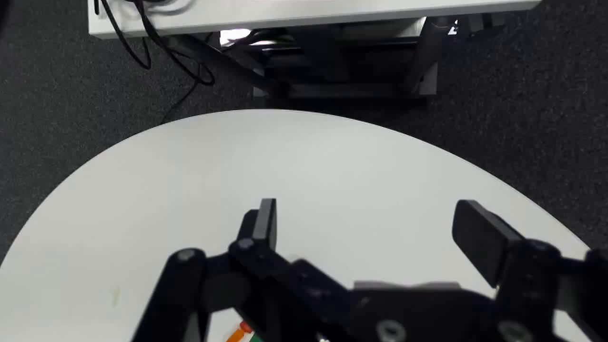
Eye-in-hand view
So how much further back is the point at (580,113) than the point at (113,175), then? Depth difference is 0.433 m.
Checking: how far is the point at (204,190) from my camera right now? About 0.504 m from the camera.
Can you see whether the point at (161,106) or the point at (419,309) is farther from the camera? The farther one is the point at (161,106).
Estimate how far from the lens the point at (202,214) is. About 0.508 m.
Calculate the distance from the point at (113,175) to the point at (419,309). Approximately 0.578 m.
How far is the point at (518,30) located from the point at (202,214)? Best guess: 1.070 m.
I want to know how far the point at (580,113) is from the point at (204,190). That's roughly 1.096 m.
What's the z-distance of the point at (518,30) from the camera? Looks like 1.001 m.
